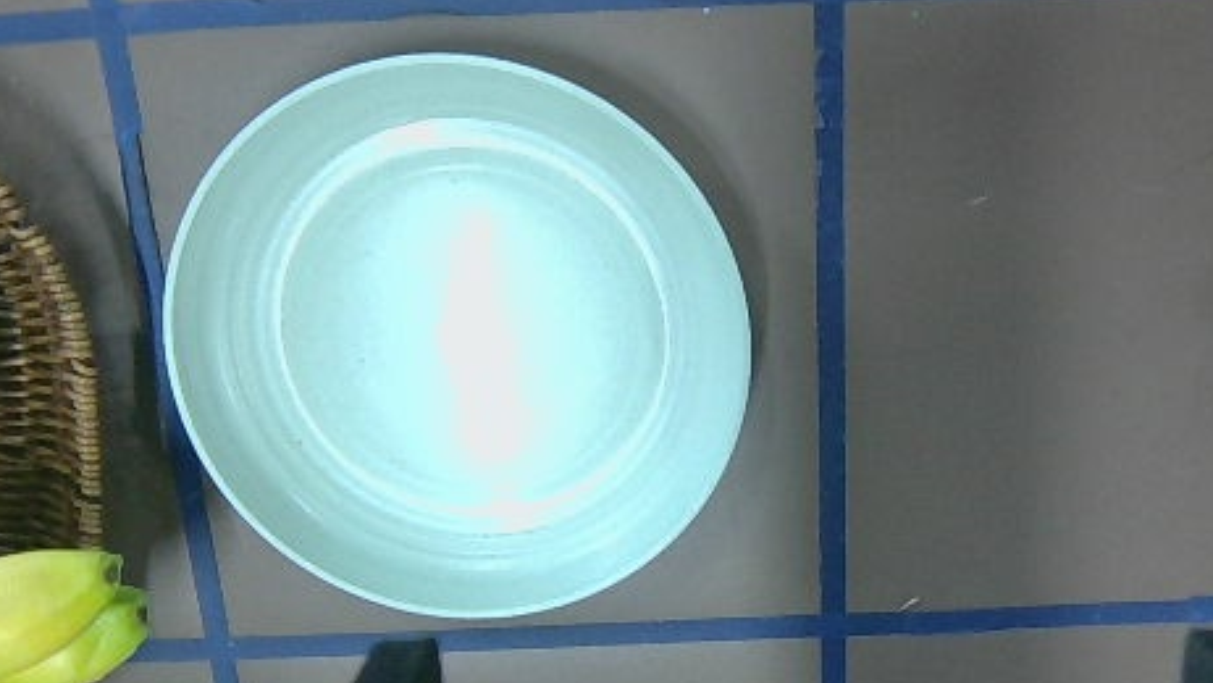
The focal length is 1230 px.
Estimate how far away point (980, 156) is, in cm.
41.7
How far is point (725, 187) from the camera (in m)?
0.420
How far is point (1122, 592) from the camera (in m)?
0.469
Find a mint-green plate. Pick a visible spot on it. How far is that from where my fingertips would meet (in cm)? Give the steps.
Where the fingertips would meet: pixel (809, 659), depth ≈ 15.9 cm
Mint-green plate: pixel (458, 311), depth ≈ 42.5 cm
Forward = object depth - fingertip depth = 42.5 - 15.9 = 26.6 cm
Right of the fingertips ≈ -10.2 cm
Down from the fingertips ≈ -5.6 cm
Total distance = sqrt(forward^2 + right^2 + down^2) = sqrt(26.6^2 + (-10.2)^2 + (-5.6)^2) = 29.0 cm
